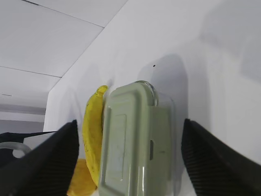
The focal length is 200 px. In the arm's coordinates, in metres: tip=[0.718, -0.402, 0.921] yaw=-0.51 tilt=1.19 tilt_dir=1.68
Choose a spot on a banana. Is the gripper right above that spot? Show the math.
Banana: pixel (93, 130)
Spot straight below the gripper: (229, 147)
Gap right in the picture ≈ -0.255 m
Gap up in the picture ≈ 0.065 m
Picture right, in the arm's axes = (cos(yaw), sin(yaw)) = (cos(-0.51), sin(-0.51)) = (0.873, -0.488)
Picture up, in the arm's axes = (-sin(yaw), cos(yaw)) = (0.488, 0.873)
Move = gap right × picture right + gap up × picture up = -0.255 × (0.873, -0.488) + 0.065 × (0.488, 0.873) = (-0.191, 0.181) m
Target = tip + move = (0.718, -0.402) + (-0.191, 0.181) = (0.527, -0.221) m
Length of the move = √((-0.191)² + 0.181²) = 0.263 m
Lined up (within 0.02 m)? 0.263 ≥ 0.02, so no
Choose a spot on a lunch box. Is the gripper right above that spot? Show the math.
Lunch box: pixel (134, 147)
Spot straight below the gripper: (229, 147)
Gap right in the picture ≈ -0.067 m
Gap up in the picture ≈ 0.005 m
Picture right, in the arm's axes = (cos(yaw), sin(yaw)) = (cos(-0.51), sin(-0.51)) = (0.873, -0.488)
Picture up, in the arm's axes = (-sin(yaw), cos(yaw)) = (0.488, 0.873)
Move = gap right × picture right + gap up × picture up = -0.067 × (0.873, -0.488) + 0.005 × (0.488, 0.873) = (-0.056, 0.037) m
Target = tip + move = (0.718, -0.402) + (-0.056, 0.037) = (0.662, -0.365) m
Length of the move = √((-0.056)² + 0.037²) = 0.067 m
Lined up (within 0.02 m)? 0.067 ≥ 0.02, so no
